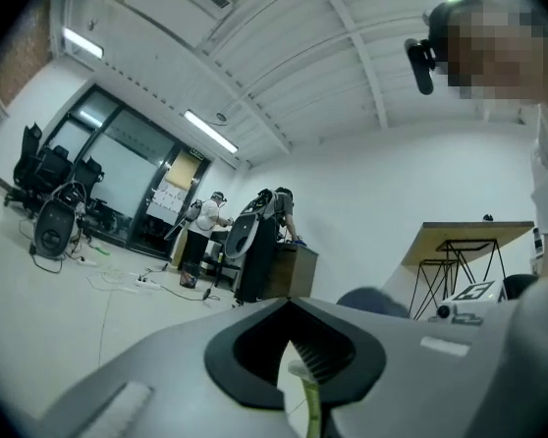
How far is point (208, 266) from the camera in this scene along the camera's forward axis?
272.4 cm

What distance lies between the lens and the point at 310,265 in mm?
1538

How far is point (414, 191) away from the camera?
1211 mm

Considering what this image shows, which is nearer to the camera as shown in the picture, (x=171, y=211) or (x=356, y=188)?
(x=356, y=188)

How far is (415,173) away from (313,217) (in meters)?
1.385

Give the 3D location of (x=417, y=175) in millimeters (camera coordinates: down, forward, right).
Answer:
(-526, 1231, 1620)

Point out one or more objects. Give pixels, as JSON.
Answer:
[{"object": "toilet brush", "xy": [310, 412]}]

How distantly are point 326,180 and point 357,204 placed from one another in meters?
0.637

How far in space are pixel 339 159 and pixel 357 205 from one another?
2.855 feet

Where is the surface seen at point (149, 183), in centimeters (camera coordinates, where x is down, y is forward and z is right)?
(-74.7, 250.9, -250.9)

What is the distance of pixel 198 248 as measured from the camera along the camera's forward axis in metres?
2.154

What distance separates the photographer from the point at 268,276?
1442 millimetres

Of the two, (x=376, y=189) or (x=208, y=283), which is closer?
(x=376, y=189)

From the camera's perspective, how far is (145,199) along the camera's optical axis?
8.051 ft

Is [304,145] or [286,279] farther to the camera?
[304,145]

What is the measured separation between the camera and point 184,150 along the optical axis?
3.029 meters

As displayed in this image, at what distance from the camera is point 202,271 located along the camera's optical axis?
8.734ft

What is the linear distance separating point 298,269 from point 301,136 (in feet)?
8.091
